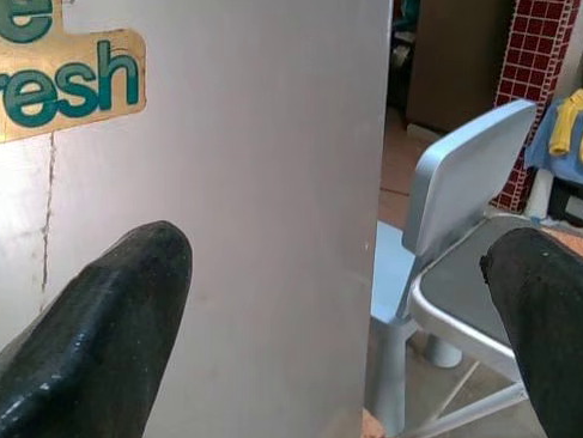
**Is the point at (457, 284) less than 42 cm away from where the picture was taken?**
no

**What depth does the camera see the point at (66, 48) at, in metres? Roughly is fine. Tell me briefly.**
From where the picture was taken, the point at (66, 48) is about 0.25 m away.

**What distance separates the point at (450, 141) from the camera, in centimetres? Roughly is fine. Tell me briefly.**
The point at (450, 141) lies at roughly 69 cm from the camera.

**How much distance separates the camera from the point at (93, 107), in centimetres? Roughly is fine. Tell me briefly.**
The z-distance from the camera to the point at (93, 107) is 27 cm.

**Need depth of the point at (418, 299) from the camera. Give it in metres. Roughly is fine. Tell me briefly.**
In camera coordinates, the point at (418, 299) has a depth of 0.74 m.

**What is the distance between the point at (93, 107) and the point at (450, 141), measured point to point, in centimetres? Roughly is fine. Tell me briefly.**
The distance separating the point at (93, 107) and the point at (450, 141) is roughly 54 cm.

